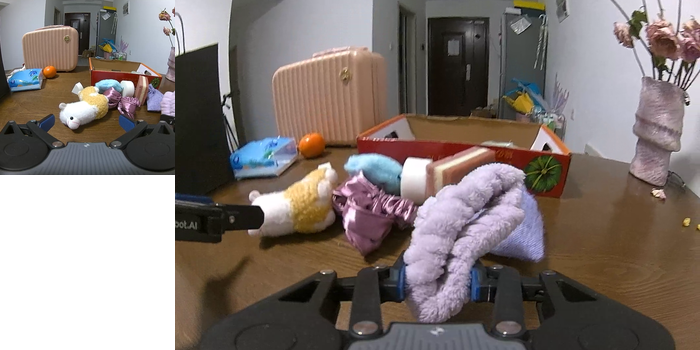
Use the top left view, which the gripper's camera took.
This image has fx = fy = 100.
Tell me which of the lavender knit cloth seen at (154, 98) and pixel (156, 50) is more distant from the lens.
pixel (156, 50)
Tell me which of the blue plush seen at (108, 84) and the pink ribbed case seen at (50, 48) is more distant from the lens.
pink ribbed case
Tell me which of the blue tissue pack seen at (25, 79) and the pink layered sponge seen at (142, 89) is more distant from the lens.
blue tissue pack
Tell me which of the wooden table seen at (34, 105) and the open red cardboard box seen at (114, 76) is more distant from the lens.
open red cardboard box
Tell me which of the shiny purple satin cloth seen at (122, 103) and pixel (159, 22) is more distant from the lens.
pixel (159, 22)
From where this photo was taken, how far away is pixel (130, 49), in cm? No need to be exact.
176
